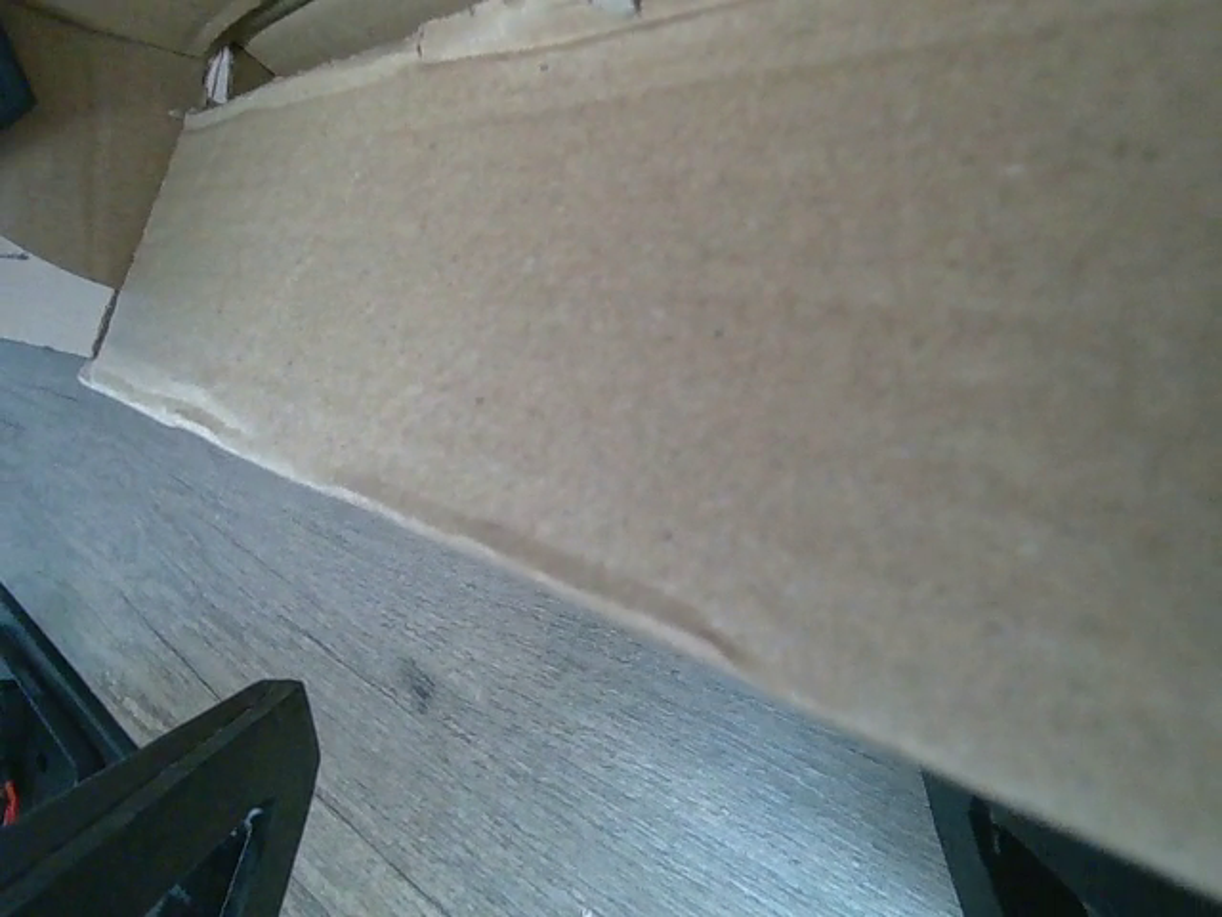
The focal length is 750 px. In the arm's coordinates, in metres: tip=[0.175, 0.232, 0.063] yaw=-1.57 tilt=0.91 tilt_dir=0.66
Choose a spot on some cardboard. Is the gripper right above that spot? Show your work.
Cardboard: at (83, 161)
Going straight down, the gripper lands at: (798, 702)
Error right in the image ~ -0.061 m
Error up in the image ~ 0.080 m
Image right, in the arm's axes = (cos(yaw), sin(yaw)) = (cos(-1.57), sin(-1.57)) = (0.001, -1.000)
Image up, in the arm's axes = (-sin(yaw), cos(yaw)) = (1.000, 0.001)
Move = error right * image right + error up * image up = -0.061 * (0.001, -1.000) + 0.080 * (1.000, 0.001) = (0.080, 0.061) m
Target = tip + move = (0.175, 0.232) + (0.080, 0.061) = (0.255, 0.293) m
Distance to move = sqrt(0.080**2 + 0.061**2) = 0.101 m
Lined up (within 0.02 m)? 0.101 >= 0.02, so no
